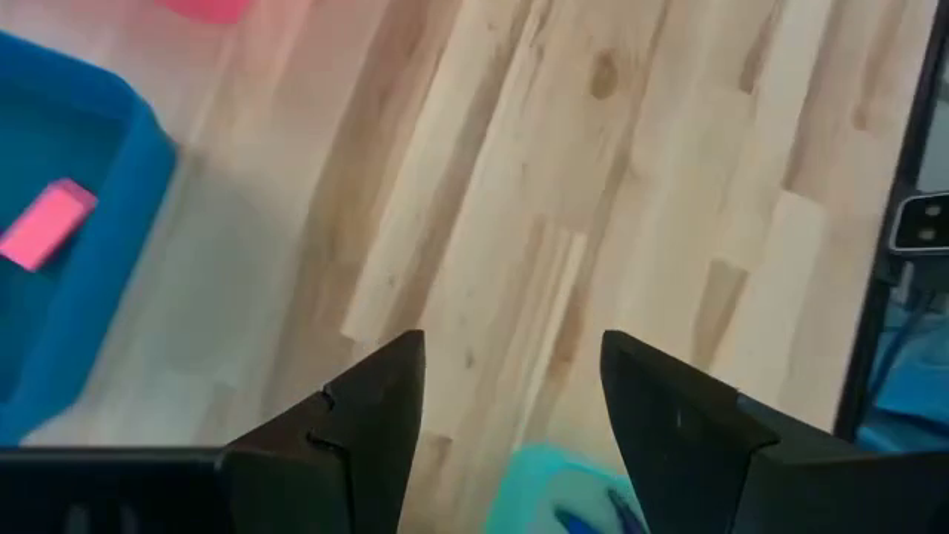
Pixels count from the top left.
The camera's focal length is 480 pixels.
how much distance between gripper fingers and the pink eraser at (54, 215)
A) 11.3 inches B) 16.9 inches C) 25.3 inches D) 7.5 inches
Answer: A)
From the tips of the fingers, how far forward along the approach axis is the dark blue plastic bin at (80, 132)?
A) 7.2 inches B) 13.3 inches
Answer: A)
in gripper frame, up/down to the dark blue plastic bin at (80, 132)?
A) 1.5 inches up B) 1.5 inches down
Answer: A)
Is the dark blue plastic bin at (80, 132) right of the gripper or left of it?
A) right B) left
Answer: B)
